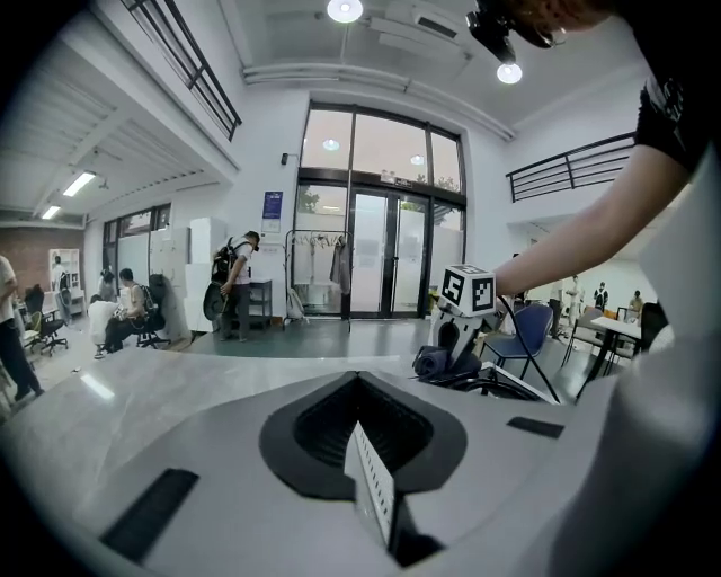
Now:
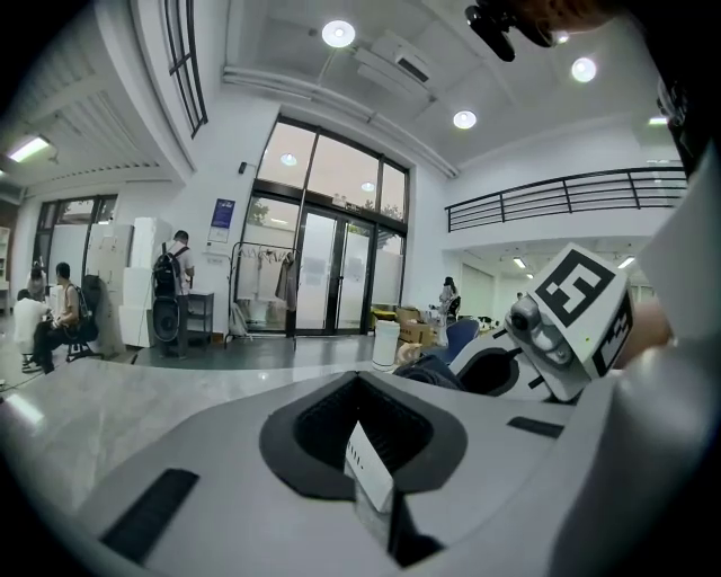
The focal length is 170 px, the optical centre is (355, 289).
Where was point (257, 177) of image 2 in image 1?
[301, 166]
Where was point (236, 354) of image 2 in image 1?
[294, 336]
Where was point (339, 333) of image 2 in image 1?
[395, 316]
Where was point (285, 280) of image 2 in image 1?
[338, 263]
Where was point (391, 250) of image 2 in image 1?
[450, 226]
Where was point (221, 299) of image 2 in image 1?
[278, 285]
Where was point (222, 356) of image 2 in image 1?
[281, 338]
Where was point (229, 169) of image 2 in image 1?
[271, 162]
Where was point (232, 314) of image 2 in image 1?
[289, 299]
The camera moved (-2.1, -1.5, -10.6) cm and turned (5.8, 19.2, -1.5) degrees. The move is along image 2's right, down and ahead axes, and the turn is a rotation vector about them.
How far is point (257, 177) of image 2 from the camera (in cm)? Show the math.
Same point in image 1: (301, 166)
Lens distortion: too large to triangulate
Depth ~ 241.0 cm
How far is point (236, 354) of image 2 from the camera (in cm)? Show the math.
Same point in image 1: (294, 336)
Lens distortion: too large to triangulate
Depth ~ 186.8 cm
